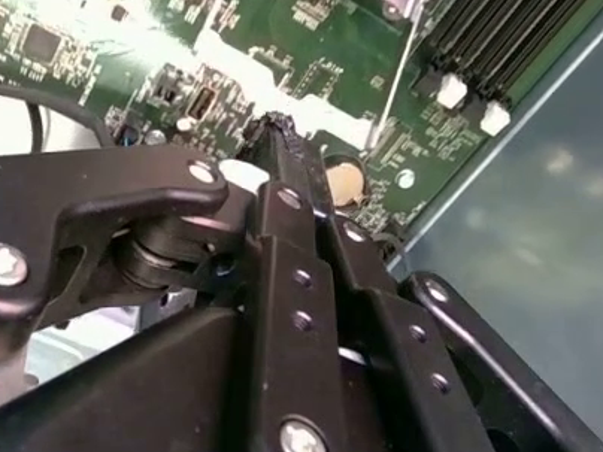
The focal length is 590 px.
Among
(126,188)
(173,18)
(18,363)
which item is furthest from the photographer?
(173,18)

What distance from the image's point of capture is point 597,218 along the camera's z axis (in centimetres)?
18.3

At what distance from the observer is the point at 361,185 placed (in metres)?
0.241

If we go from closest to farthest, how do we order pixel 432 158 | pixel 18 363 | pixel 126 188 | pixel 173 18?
1. pixel 18 363
2. pixel 126 188
3. pixel 173 18
4. pixel 432 158

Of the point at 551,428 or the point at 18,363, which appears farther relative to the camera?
the point at 551,428

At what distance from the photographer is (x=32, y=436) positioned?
0.188 feet

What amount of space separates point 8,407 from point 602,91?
0.203 m

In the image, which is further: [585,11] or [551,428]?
[585,11]

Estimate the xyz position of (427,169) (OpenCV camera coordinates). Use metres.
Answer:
(0.051, -0.023, 0.246)

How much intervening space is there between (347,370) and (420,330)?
0.049 feet

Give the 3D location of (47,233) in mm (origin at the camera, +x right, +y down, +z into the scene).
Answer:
(-35, 1, 78)

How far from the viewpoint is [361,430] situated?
85 mm

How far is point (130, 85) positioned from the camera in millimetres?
212

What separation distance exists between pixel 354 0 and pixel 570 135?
0.282ft

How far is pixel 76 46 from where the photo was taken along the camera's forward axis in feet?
0.662

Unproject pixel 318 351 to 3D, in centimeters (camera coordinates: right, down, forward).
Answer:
(0.2, 1.7, 8.3)

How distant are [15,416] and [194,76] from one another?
6.74 inches

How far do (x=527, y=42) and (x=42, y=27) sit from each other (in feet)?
0.563

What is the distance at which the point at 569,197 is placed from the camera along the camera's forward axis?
0.644 ft

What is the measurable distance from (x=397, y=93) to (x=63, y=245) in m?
0.164

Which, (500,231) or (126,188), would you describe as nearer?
(126,188)

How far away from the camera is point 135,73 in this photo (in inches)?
8.26

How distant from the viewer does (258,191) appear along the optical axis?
0.416 feet
